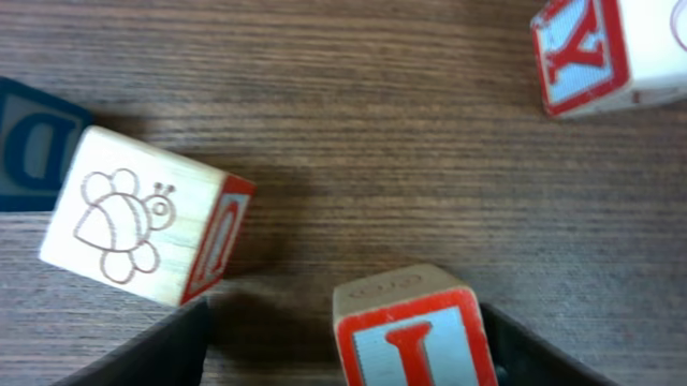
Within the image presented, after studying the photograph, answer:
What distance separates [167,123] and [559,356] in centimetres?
11.5

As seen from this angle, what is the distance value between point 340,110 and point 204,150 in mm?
44

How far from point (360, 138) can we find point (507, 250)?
5.7 centimetres

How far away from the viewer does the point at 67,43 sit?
108mm

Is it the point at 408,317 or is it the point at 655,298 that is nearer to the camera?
the point at 408,317

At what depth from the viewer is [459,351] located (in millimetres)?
72

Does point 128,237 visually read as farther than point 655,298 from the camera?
No

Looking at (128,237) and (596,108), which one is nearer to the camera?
(128,237)

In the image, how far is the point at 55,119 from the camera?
3.51 inches

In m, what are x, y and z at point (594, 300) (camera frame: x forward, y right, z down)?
(0.107, 0.079, 0.034)

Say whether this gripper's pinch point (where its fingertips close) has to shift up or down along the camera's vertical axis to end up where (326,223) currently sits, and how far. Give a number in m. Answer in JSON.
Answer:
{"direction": "up", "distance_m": 0.025}

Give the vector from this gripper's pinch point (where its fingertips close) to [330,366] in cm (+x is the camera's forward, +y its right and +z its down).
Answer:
(0.9, -0.3, 1.7)

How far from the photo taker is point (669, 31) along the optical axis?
76 mm

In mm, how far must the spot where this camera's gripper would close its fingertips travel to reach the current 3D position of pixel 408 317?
28

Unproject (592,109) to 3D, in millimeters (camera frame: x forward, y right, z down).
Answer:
(100, 73, -24)

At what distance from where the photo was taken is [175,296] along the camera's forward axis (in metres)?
0.071

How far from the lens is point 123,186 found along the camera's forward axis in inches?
2.91

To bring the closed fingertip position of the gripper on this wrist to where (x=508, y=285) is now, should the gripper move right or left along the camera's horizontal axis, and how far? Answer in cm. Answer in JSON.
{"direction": "right", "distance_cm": 5.2}

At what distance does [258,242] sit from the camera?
105 mm

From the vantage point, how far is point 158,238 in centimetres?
7.2

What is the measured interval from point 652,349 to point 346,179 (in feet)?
0.356

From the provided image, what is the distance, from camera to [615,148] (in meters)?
0.110

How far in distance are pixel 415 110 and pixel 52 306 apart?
12.5 cm

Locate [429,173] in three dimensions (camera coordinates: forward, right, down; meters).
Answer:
(0.108, 0.028, -0.006)

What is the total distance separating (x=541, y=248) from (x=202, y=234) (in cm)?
9.8
